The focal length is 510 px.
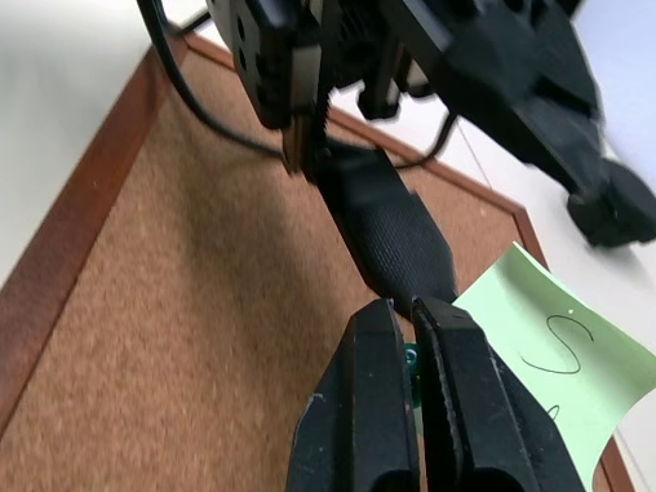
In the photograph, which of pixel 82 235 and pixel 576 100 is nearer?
pixel 576 100

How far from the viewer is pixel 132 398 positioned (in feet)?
0.51

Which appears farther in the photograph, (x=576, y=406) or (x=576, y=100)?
(x=576, y=406)

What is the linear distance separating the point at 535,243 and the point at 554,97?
30.4 cm

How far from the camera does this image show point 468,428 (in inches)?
2.42

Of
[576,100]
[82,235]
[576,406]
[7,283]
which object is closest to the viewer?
[576,100]

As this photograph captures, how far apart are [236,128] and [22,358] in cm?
16.4

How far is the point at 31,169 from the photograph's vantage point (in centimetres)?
19.6

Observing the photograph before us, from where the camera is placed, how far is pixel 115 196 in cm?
20.1

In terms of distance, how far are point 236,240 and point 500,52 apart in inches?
5.90

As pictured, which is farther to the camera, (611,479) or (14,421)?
(611,479)

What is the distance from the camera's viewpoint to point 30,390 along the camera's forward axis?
142 mm

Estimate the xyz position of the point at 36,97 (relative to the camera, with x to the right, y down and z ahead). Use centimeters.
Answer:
(-12.4, -6.3, 22.3)

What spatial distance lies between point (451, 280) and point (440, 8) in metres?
0.07

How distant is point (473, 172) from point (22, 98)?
0.32m

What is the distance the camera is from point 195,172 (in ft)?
0.78

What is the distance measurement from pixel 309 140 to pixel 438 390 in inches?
4.14

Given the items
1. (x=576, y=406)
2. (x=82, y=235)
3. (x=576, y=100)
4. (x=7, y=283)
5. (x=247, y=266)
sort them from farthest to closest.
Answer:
1. (x=247, y=266)
2. (x=82, y=235)
3. (x=7, y=283)
4. (x=576, y=406)
5. (x=576, y=100)

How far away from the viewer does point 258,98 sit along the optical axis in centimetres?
14.1

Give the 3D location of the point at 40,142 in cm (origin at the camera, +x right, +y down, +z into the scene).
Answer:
(-11.4, -4.1, 20.7)

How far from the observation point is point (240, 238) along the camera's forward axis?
8.77 inches

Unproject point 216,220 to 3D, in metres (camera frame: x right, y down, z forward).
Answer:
(-0.048, -0.011, 0.223)

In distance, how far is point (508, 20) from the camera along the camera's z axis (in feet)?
0.31
